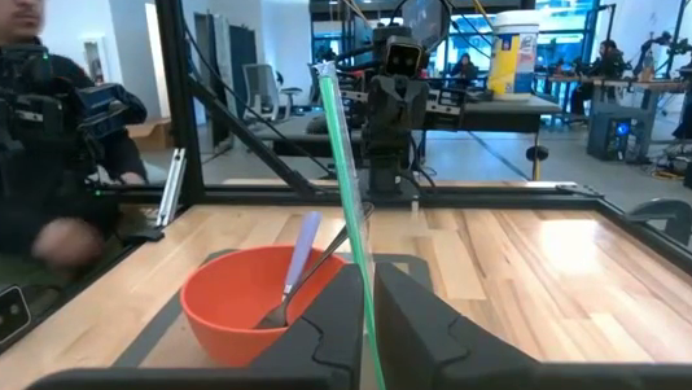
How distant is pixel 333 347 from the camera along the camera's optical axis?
6.2 centimetres

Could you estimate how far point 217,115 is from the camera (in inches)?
29.03

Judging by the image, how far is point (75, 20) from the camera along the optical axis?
5143 millimetres

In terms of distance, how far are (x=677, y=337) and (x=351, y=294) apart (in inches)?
17.79

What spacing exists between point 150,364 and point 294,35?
569.5 cm

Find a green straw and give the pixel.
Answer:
[344,154]

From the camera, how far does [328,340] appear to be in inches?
2.52

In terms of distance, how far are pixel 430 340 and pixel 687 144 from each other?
5289mm

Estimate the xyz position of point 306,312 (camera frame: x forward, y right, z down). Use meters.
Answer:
(0.074, -0.007, 0.021)

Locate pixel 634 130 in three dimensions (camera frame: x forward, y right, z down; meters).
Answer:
(4.367, 2.931, -0.656)

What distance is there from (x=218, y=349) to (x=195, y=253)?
0.303 metres

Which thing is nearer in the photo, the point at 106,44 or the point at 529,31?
the point at 529,31

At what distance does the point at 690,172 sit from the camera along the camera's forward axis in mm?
3618

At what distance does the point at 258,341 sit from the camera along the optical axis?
11.35 inches

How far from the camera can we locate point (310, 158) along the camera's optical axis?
1.107 metres

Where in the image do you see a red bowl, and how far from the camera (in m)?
(236, 302), 0.397 m

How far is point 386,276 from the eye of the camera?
9.4 centimetres

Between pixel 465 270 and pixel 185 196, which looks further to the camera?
pixel 185 196

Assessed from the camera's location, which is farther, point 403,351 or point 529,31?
point 529,31
